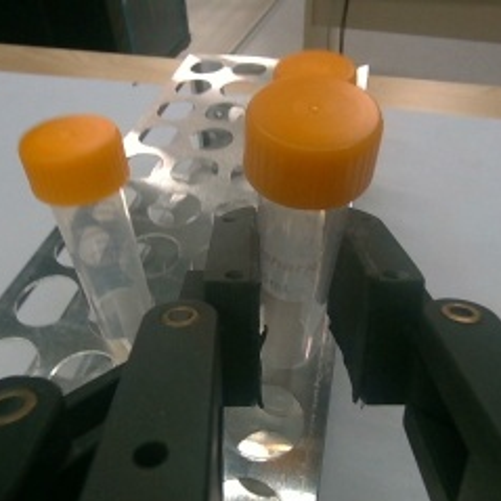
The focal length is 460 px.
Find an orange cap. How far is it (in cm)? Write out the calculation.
Location: (72, 154)
Edges: (25, 172), (121, 149)
Span in pixels = √((121 − 25)² + (172 − 149)²) = 99 px
Real span ≈ 2.0 cm
Distance from the camera = focal length × real span ÷ span in pixels = 460 × 2.0 ÷ 99 = 9.3 cm
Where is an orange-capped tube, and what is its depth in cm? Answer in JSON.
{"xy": [313, 116], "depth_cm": 6.0}
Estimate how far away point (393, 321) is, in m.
0.08
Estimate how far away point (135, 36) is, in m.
1.55
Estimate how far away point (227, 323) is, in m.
0.08
